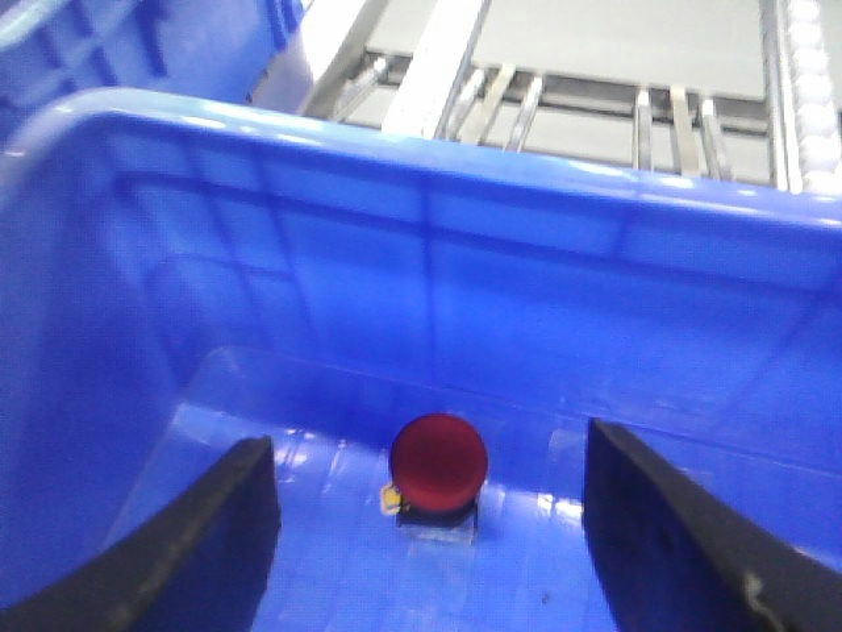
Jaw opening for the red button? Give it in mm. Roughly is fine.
~36 millimeters
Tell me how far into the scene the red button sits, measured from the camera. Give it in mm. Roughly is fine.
~239 millimeters
